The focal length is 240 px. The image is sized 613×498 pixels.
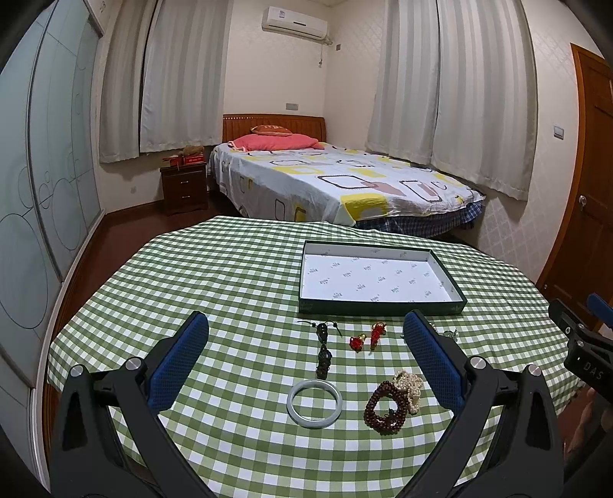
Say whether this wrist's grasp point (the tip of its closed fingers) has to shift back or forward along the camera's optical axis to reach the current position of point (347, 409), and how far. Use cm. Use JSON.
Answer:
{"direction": "forward", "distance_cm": 11.1}

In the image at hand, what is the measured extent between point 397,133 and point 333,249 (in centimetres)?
187.6

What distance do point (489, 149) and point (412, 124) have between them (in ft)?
2.464

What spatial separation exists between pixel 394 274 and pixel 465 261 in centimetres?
27.5

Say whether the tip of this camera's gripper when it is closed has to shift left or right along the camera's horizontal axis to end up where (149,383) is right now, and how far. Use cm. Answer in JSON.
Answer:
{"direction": "left", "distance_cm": 5.3}

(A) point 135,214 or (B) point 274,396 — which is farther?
(A) point 135,214

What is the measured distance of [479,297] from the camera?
17.12 inches

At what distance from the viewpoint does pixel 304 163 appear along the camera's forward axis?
140.1 centimetres

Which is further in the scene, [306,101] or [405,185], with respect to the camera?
[306,101]

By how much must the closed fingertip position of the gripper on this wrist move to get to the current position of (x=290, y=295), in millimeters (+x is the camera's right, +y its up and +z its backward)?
(-30, -56, -306)

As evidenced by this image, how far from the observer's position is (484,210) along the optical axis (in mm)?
1459

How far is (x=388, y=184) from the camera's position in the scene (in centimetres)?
107.2

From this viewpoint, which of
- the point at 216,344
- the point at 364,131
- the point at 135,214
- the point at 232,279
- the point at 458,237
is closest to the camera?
the point at 216,344

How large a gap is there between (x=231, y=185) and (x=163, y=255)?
1338 millimetres

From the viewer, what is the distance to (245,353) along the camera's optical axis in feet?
1.025

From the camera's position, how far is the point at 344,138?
8.691 ft

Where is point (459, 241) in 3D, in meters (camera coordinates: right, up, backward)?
(1.304, 0.050, -1.708)

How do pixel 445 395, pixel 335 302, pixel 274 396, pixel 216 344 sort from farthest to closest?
pixel 335 302, pixel 216 344, pixel 274 396, pixel 445 395

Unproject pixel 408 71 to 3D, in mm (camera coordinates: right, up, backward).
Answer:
(929, 1604, -1559)

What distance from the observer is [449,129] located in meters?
1.474

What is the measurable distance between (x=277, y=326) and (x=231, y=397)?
5.69 inches

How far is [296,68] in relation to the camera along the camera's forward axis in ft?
7.674

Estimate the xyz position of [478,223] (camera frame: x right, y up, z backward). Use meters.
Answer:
(1.387, 0.192, -1.532)

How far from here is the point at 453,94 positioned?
1314mm

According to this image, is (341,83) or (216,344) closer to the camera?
(216,344)

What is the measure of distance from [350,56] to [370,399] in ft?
10.386

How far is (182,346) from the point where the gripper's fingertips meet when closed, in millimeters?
71
